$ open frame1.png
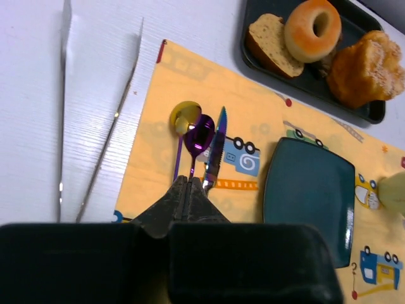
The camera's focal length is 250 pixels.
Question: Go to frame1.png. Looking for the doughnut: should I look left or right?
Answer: Right

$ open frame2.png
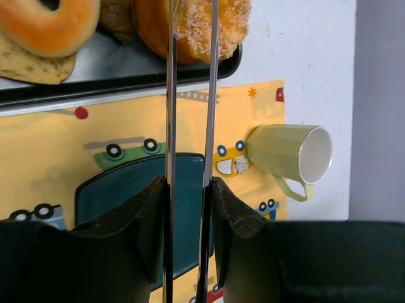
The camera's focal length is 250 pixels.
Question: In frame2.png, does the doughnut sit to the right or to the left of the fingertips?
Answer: Left

